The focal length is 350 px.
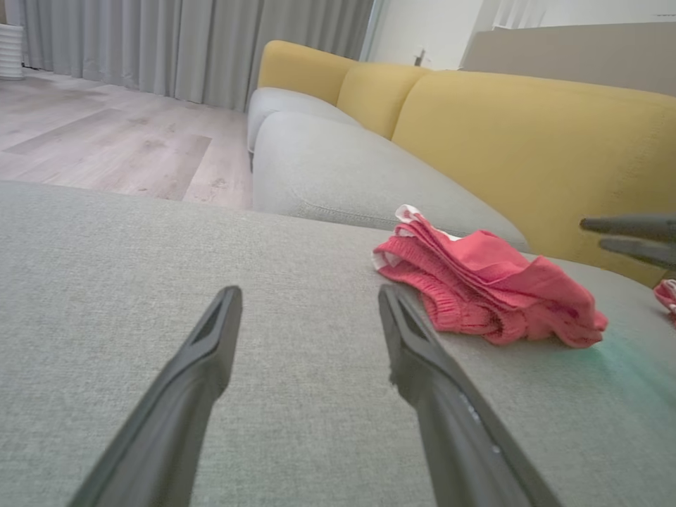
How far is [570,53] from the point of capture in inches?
47.23

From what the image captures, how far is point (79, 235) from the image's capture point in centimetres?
26.2

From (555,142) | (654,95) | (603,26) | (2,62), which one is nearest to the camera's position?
(654,95)

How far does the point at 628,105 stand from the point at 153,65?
353.6 centimetres

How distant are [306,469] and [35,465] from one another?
11.4 centimetres

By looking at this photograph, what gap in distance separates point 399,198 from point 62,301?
0.600 metres

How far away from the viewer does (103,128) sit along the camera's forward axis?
5.782 ft

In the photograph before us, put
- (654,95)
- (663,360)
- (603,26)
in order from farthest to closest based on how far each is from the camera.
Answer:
(603,26) → (654,95) → (663,360)

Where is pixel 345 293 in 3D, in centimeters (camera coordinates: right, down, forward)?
(0.6, 3.3, 28.2)

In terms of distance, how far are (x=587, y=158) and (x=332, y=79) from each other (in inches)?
89.79

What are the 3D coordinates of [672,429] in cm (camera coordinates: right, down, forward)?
(24.5, 12.9, 25.3)

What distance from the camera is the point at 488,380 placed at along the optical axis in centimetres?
23.8

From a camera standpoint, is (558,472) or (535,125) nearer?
(558,472)

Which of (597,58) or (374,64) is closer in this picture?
(597,58)

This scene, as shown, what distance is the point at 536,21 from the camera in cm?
171.5

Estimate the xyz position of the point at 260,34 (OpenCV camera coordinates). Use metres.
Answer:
(-0.713, -2.021, 3.173)

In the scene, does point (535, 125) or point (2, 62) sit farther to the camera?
point (2, 62)

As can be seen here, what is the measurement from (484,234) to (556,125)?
665 mm

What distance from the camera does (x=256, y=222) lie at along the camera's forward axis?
383 millimetres

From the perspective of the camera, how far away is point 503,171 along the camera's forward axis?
959 mm

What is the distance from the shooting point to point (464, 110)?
3.852 feet

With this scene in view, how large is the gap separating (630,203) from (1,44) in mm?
3458

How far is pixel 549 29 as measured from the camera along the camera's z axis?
129.1 centimetres
